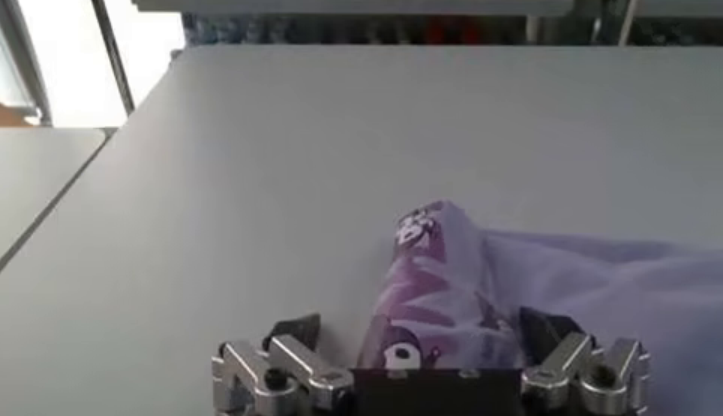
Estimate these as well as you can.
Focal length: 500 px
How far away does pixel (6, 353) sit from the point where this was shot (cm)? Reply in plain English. The z-distance from the camera to pixel (6, 353) is 22.3 centimeters.
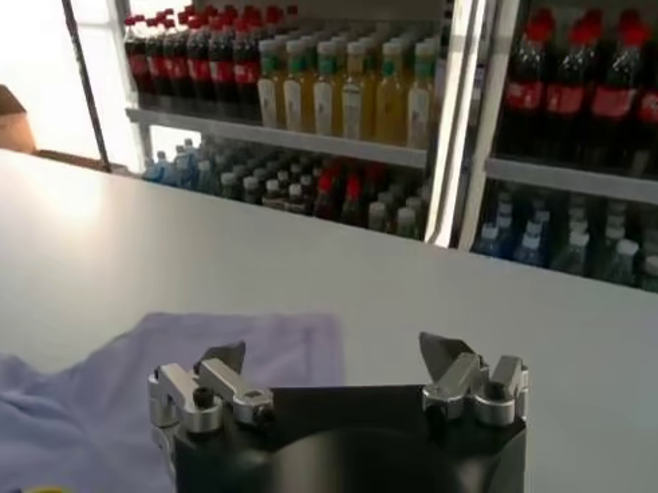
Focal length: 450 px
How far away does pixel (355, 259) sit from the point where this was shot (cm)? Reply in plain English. The z-distance from the camera to pixel (355, 259) is 42.0 centimeters.
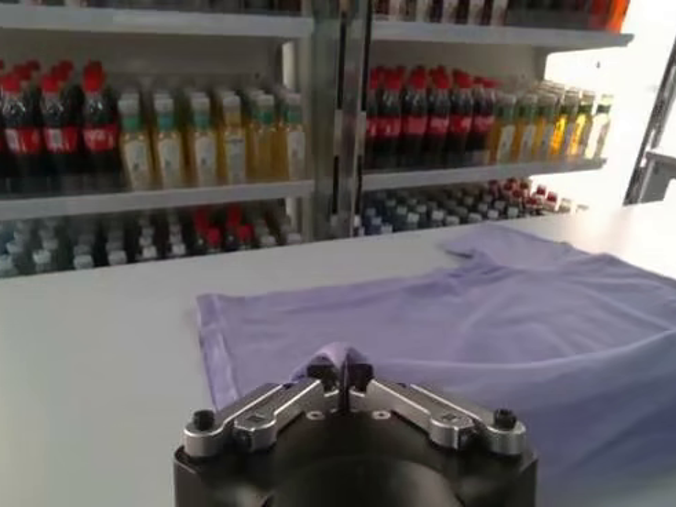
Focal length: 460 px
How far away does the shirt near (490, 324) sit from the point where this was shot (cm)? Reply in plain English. The z-distance from the camera to the shirt near (490, 324) is 45.2 centimeters.
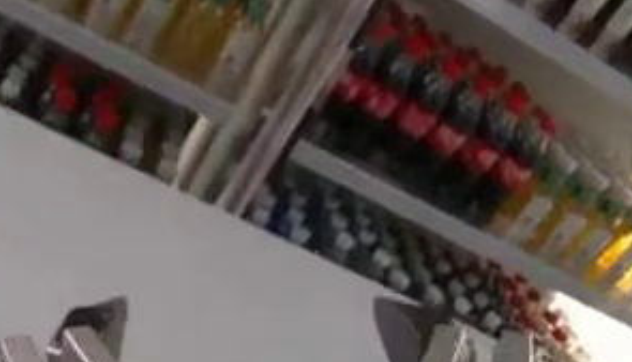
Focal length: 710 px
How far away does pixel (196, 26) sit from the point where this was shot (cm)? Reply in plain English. The z-distance from the camera to pixel (196, 26) is 109.2 centimeters.
